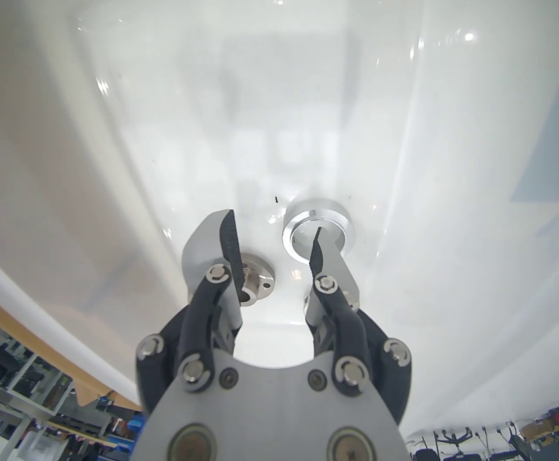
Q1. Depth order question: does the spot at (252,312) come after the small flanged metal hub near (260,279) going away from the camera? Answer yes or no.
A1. Yes

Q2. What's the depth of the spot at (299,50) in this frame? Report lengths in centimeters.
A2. 9.6 centimeters

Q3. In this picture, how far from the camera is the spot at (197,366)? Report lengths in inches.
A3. 2.4 inches

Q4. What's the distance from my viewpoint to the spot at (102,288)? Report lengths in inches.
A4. 5.9 inches

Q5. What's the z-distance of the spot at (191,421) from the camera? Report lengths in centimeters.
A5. 5.0 centimeters

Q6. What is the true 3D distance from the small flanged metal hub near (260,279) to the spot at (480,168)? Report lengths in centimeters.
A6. 16.8 centimeters

